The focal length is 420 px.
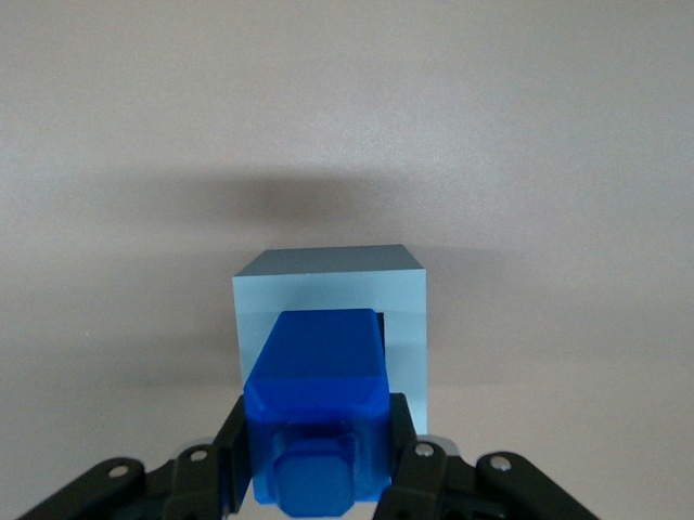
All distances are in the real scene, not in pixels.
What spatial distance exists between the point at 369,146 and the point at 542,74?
11.7cm

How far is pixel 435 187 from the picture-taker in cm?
26.8

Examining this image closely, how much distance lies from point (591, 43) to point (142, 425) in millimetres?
388

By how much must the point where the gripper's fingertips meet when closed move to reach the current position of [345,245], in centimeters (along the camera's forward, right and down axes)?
(11.8, 0.6, -6.3)

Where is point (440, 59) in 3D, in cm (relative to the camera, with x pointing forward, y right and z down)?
(25.5, 5.5, -12.4)

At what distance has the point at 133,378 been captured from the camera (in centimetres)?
28.5

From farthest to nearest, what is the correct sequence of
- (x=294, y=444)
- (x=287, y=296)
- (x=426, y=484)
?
(x=287, y=296)
(x=294, y=444)
(x=426, y=484)

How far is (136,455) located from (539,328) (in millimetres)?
297

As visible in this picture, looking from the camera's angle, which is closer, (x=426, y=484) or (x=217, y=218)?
(x=426, y=484)

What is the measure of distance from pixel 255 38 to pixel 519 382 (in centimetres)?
28.5

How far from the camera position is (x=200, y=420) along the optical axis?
291mm

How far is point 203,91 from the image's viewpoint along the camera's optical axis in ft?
0.84

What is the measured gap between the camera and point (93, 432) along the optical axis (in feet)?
0.96

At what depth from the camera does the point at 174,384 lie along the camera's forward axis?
28.7 cm

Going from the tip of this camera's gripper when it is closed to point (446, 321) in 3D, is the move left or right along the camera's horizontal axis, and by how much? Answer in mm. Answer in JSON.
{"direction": "right", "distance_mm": 73}

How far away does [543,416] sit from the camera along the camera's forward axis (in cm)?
29.4

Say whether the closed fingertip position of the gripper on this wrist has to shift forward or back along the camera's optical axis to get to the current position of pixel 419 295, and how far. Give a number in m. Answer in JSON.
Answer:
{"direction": "forward", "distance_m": 0.042}

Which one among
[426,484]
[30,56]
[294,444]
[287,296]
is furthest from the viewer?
[30,56]

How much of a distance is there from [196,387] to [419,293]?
0.18 metres

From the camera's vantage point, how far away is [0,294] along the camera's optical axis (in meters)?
0.27

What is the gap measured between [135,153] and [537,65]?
0.844 feet

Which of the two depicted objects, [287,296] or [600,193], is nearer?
[287,296]

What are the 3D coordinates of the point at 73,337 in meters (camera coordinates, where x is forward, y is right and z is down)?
(0.280, -0.189, 0.052)

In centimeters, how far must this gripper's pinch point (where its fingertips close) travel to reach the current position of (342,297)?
5.6

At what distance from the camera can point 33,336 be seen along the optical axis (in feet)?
0.92

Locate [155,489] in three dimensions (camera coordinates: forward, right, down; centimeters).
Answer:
(9.9, -4.7, 5.5)
